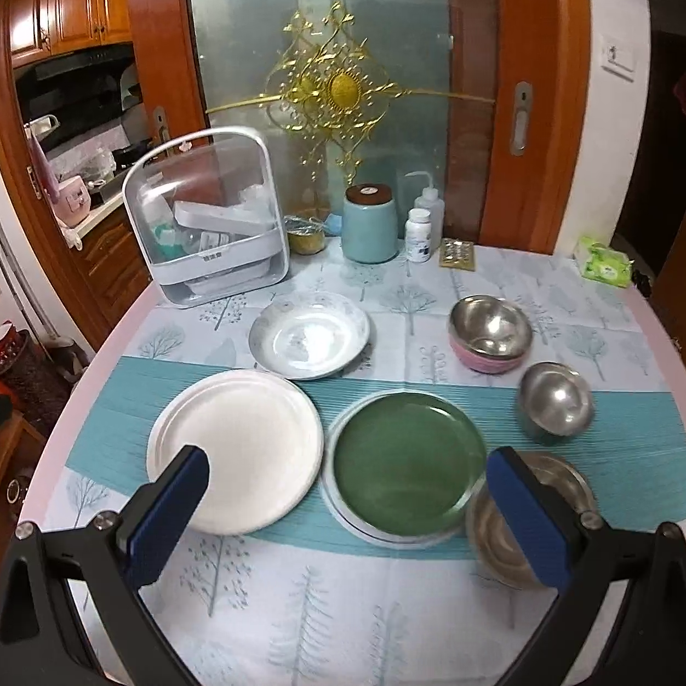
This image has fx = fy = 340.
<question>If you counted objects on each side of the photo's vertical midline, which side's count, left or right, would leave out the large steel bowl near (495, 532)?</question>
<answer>left</answer>
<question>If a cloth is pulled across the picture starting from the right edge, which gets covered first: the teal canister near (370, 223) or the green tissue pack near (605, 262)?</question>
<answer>the green tissue pack</answer>
